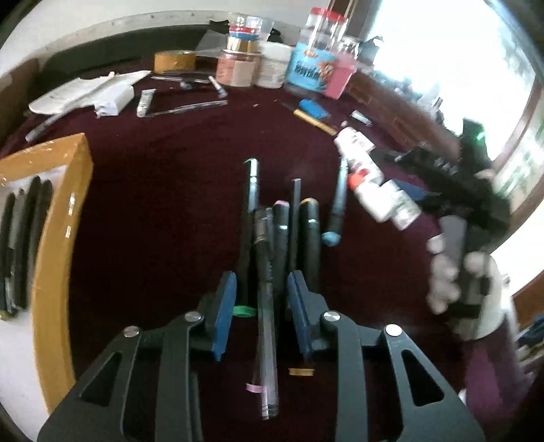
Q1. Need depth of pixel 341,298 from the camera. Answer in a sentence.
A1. It's about 15.1 centimetres away.

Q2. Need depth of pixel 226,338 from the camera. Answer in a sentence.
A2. It's about 7.9 centimetres away.

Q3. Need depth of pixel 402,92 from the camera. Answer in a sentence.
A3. It's about 74.2 centimetres away.

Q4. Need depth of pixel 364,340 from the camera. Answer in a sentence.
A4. It's about 6.5 centimetres away.

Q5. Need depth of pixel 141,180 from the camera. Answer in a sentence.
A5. It's about 17.1 centimetres away.

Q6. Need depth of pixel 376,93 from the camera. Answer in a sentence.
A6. It's about 84.7 centimetres away.

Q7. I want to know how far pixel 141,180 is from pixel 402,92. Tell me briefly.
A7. approx 119.5 centimetres

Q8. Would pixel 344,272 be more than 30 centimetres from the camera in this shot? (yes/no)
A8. no

